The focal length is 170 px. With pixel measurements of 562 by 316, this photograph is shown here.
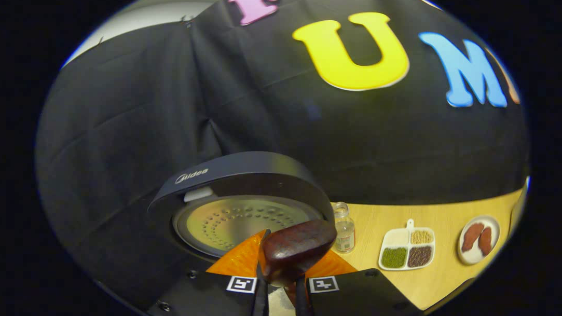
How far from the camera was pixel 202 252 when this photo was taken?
196 mm

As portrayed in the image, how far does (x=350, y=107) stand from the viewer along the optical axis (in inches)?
18.16

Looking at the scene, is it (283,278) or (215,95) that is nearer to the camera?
(283,278)

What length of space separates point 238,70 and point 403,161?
71.7cm

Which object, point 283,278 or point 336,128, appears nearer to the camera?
point 283,278

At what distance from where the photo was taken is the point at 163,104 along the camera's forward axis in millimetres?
560

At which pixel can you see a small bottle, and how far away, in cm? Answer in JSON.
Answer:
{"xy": [345, 230], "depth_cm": 32.9}

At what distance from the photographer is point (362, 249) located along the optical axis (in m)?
0.37

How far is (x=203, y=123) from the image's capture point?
692 mm

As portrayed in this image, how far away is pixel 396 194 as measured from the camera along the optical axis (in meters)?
0.49

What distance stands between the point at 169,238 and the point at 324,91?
559 mm

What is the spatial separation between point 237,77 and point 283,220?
638 millimetres

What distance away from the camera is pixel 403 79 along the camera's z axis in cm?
33.7

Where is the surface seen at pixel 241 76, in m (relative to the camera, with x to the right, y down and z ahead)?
(-0.158, -0.373, 0.579)

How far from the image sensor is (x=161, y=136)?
0.56 m

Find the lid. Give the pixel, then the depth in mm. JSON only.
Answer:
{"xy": [238, 202], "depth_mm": 144}

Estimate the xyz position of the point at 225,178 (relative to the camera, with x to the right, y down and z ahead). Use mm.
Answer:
(-38, 15, 108)

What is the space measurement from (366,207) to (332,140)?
0.31 metres

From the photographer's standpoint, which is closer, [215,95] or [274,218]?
[274,218]
